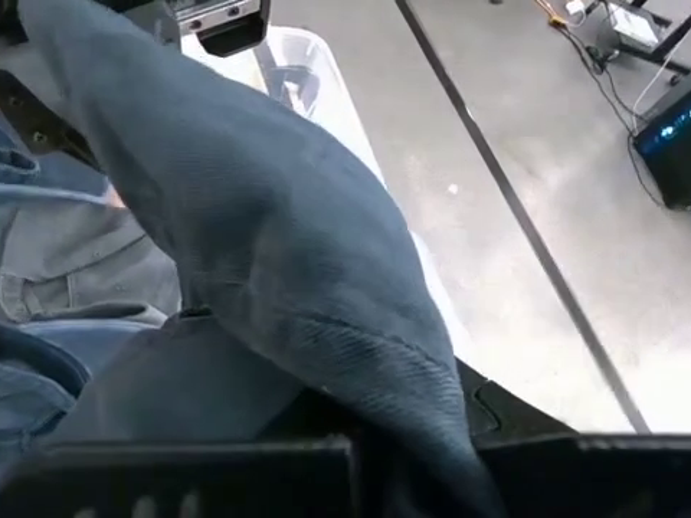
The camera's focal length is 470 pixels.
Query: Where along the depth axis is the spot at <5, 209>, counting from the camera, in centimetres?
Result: 43.0 cm
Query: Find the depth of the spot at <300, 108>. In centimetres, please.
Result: 58.4 cm
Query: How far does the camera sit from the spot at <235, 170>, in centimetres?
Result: 8.6 cm
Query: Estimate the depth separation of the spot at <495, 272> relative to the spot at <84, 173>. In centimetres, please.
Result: 132.0 cm
